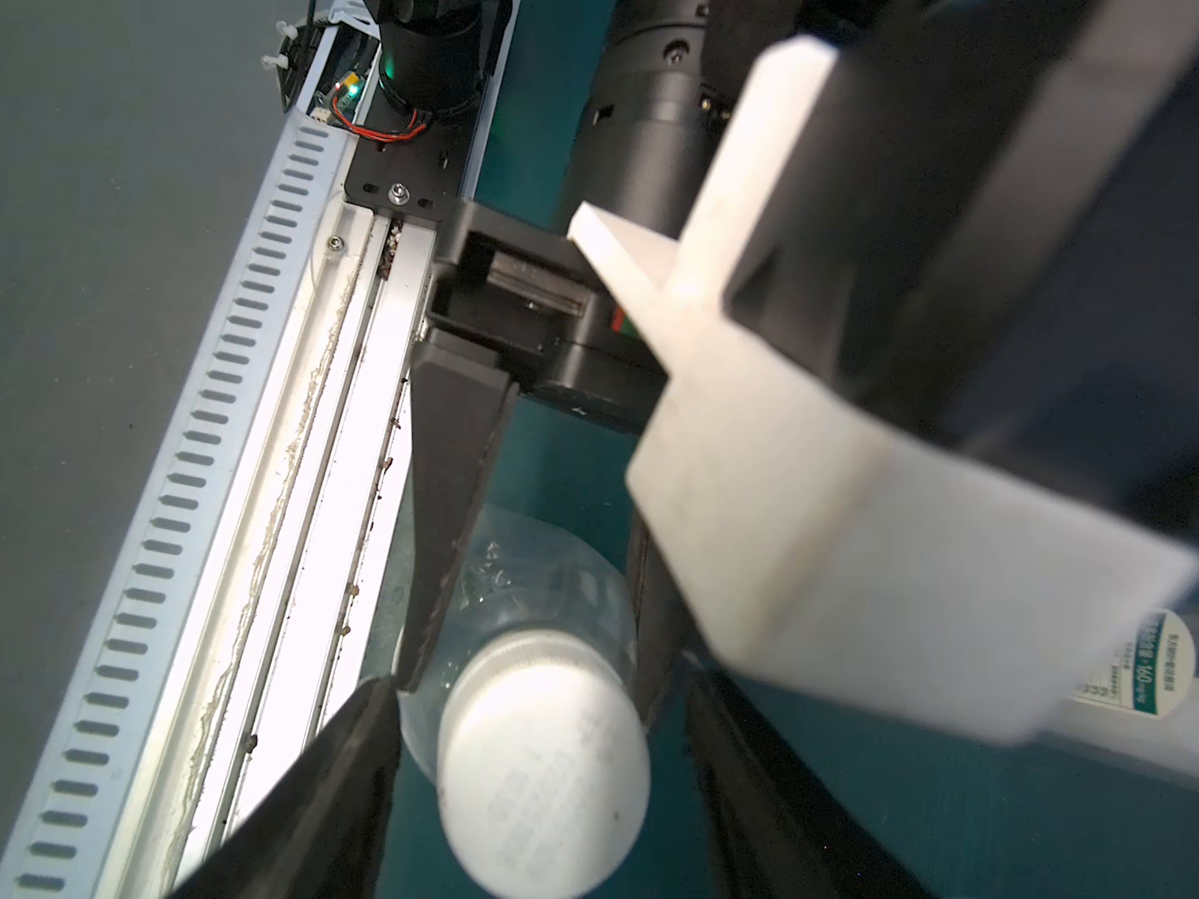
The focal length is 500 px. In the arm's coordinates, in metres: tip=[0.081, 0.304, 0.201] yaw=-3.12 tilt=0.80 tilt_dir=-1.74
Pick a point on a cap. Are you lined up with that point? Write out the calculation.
Cap: pixel (541, 760)
Spot straight below the gripper: (537, 709)
Offset right in the image ~ -0.001 m
Offset up in the image ~ -0.006 m
Image right, in the arm's axes = (cos(yaw), sin(yaw)) = (cos(-3.12), sin(-3.12)) = (-1.000, -0.022)
Image up, in the arm's axes = (-sin(yaw), cos(yaw)) = (0.022, -1.000)
Move = offset right * image right + offset up * image up = -0.001 * (-1.000, -0.022) + (-0.006) * (0.022, -1.000) = (0.001, 0.006) m
New position = tip + move = (0.081, 0.304) + (0.001, 0.006) = (0.082, 0.310) m
Length of the move = sqrt(0.001**2 + 0.006**2) = 0.006 m
Lined up (within 0.02 m)? 0.006 < 0.02, so yes
